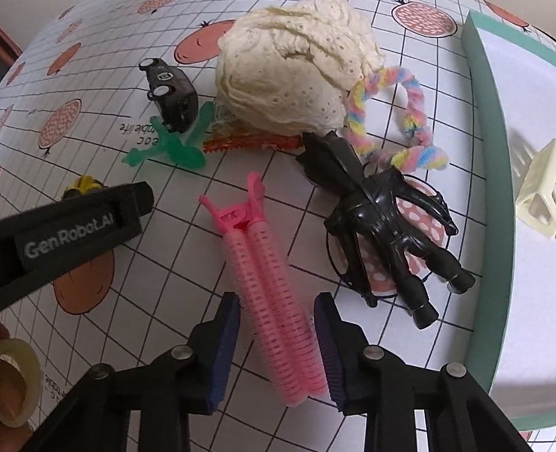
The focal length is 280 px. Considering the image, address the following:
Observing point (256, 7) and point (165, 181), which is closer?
point (165, 181)

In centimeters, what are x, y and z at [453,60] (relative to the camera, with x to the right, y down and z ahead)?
(15.0, -14.0, 17.2)

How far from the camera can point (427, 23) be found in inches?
7.42

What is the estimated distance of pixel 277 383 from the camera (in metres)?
0.12

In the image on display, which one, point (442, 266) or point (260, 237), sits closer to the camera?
point (442, 266)

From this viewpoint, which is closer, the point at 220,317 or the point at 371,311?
the point at 220,317

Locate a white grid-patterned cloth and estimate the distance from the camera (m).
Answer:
(427, 42), 0.181 m

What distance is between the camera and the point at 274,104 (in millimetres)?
142

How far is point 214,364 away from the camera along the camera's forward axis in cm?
7.4

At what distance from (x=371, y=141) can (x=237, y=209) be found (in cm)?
9.0

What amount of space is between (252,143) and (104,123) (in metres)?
0.16

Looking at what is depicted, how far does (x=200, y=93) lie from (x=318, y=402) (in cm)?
22.6

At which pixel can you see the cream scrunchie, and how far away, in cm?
[295,65], 13.6 cm

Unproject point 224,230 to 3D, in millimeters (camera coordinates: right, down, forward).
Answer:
(-28, 2, 146)

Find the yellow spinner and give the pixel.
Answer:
(83, 185)

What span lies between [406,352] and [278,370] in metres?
0.07

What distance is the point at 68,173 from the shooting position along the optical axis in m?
0.20

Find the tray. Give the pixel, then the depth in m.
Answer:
(492, 160), 0.134 m

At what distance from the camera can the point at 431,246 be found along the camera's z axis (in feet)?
0.37

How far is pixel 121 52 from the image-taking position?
25.0 centimetres

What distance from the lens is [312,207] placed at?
0.16 m

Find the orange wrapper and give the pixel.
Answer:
(250,143)
